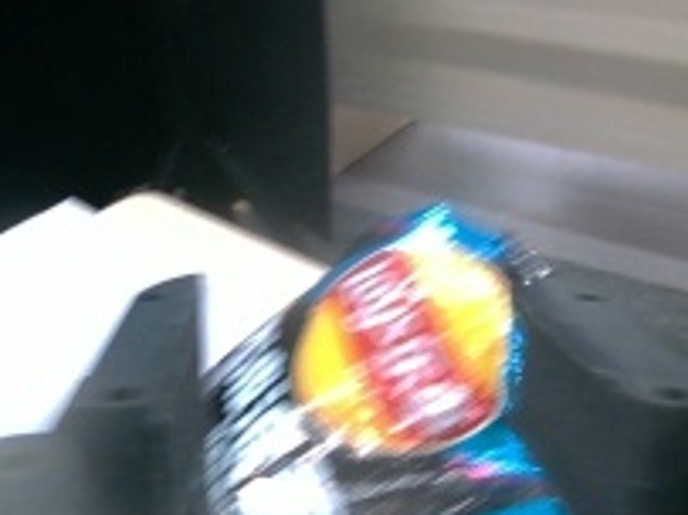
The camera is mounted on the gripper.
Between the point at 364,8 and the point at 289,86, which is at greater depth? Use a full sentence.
Of the point at 364,8 and the point at 289,86, the more distant from the viewpoint is the point at 364,8.
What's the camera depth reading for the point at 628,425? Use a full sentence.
The camera sees the point at 628,425 at a depth of 0.07 m.
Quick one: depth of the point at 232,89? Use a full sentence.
The distance between the lens and the point at 232,89 is 1.43 m.
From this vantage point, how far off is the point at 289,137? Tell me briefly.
The point at 289,137 is at a depth of 1.42 m.
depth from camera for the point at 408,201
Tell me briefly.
The point at 408,201 is at a depth of 1.88 m.
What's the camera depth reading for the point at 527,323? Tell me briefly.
The point at 527,323 is at a depth of 0.09 m.
